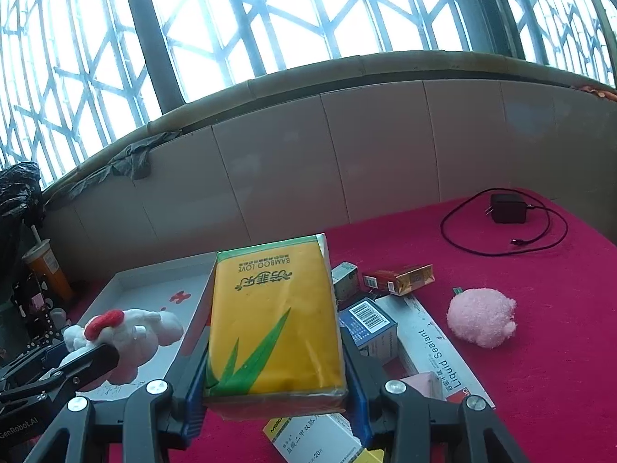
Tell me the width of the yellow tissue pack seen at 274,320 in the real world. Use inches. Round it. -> 2 in.
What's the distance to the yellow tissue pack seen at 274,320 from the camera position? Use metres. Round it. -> 0.10 m.
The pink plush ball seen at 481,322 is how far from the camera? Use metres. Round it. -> 0.21 m.
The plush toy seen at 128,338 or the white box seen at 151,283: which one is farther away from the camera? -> The white box.
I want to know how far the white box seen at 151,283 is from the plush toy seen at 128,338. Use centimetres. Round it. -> 39 cm.
